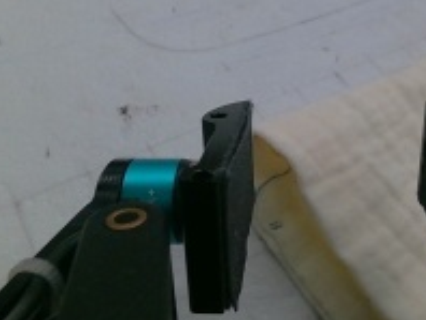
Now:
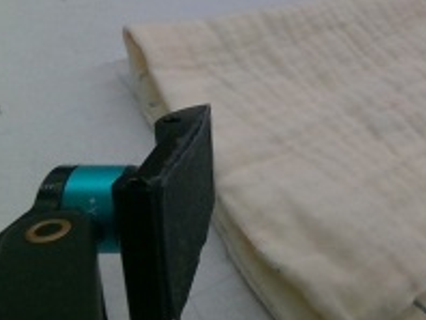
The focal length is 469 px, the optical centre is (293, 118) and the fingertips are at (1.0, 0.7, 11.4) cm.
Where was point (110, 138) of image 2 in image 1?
[107, 67]
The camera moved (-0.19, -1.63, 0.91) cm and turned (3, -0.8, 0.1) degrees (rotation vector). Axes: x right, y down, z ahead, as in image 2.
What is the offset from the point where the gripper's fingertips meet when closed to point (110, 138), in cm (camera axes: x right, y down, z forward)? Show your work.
Same point in image 1: (107, 67)
Lens distortion: small
With the camera's turn undone = (107, 67) rotated by (-3, 0.8, -0.1) degrees = (115, 92)
Shift in y = 92 − 138 = -46 px
Pixels from centre = 92 − 118 = -26 px
Depth = (focal length × move down − pixels from centre × move ahead) / shift = (469 × (-1.63) − (-26) × 0.91) / (-46) = (-764.47 − (-23.66)) / (-46) = -740.81 / (-46) = 16.1 cm
Right of the camera = (x − centre x) × depth / focal length = (110 − 293) × 16.1 / 469 = -6.3 cm
Down from the camera = (y − centre y) × depth / focal length = (138 − 118) × 16.1 / 469 = 0.7 cm
From the fingertips = (right, down, depth) − fingertips = (-6.3, 0.7, 16.1) − (1.0, 0.7, 11.4) = (-7.3, 0.0, 4.7) cm
Would the fingertips close on that exact spot? no
